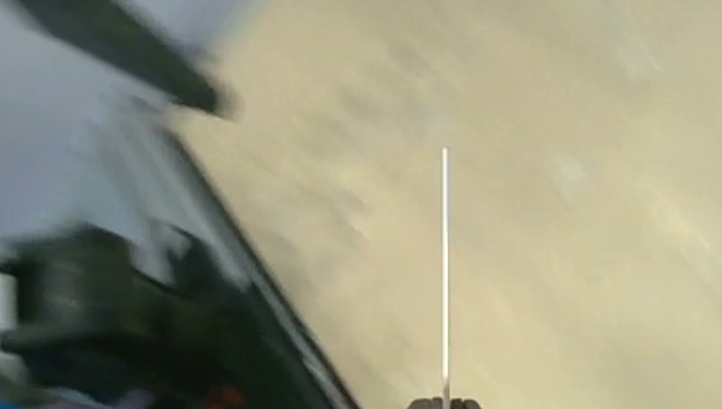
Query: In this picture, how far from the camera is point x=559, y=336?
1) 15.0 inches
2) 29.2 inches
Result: 1)
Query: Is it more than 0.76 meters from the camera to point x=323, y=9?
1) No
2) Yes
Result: 1)
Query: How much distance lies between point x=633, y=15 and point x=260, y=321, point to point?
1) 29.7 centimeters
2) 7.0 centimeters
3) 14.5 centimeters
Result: 1)
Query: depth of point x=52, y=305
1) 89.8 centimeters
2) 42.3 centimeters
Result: 2)
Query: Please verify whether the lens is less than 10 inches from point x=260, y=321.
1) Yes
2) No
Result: 2)
